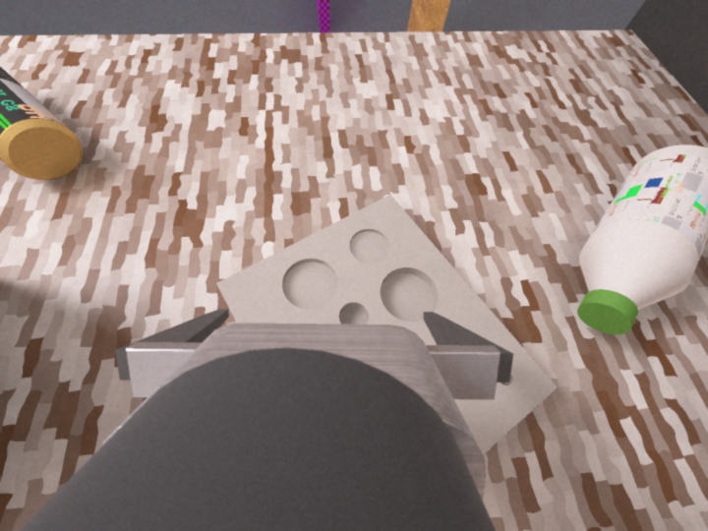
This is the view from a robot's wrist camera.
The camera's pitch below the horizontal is 63°.
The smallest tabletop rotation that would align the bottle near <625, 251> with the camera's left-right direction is 48°.
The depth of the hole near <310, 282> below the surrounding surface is 0.6 cm.
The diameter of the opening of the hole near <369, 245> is 3.2 cm.
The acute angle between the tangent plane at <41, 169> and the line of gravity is 0°.
